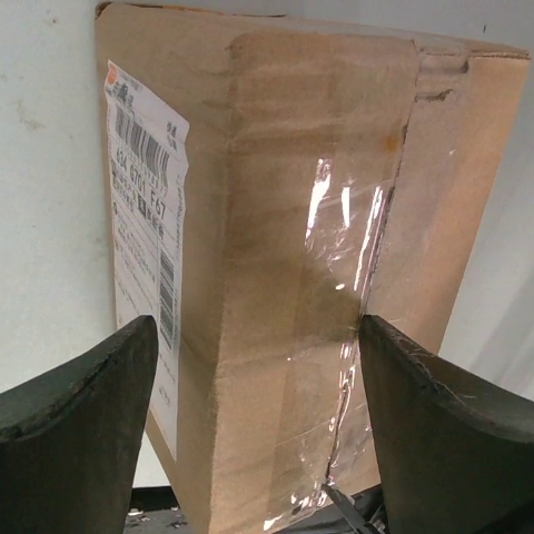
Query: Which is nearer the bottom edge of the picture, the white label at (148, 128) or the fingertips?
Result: the fingertips
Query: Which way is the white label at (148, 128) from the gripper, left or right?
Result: left
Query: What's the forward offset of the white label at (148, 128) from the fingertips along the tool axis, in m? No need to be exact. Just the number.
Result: 0.04
